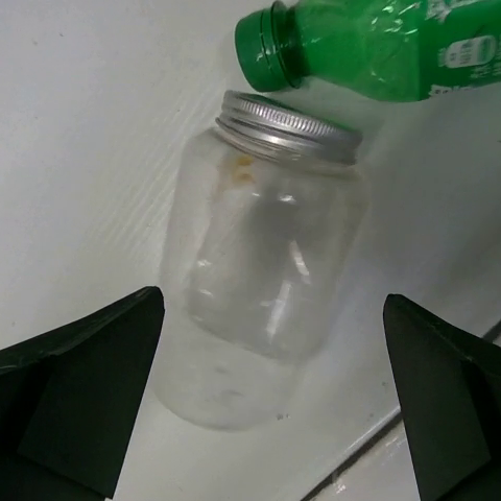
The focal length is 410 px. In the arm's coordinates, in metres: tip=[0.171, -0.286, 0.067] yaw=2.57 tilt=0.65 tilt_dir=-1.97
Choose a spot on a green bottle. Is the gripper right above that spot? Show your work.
Green bottle: at (386, 49)
Going straight down, the gripper lands at: (290, 262)
Offset right in the image ~ 0.038 m
Offset up in the image ~ 0.085 m
Image right, in the arm's axes = (cos(yaw), sin(yaw)) = (cos(2.57), sin(2.57)) = (-0.841, 0.541)
Image up, in the arm's axes = (-sin(yaw), cos(yaw)) = (-0.541, -0.841)
Move = offset right * image right + offset up * image up = 0.038 * (-0.841, 0.541) + 0.085 * (-0.541, -0.841) = (-0.078, -0.051) m
New position = tip + move = (0.171, -0.286) + (-0.078, -0.051) = (0.093, -0.337) m
Length of the move = sqrt((-0.078)**2 + (-0.051)**2) = 0.093 m
Lined up (within 0.02 m)? 0.093 >= 0.02, so no
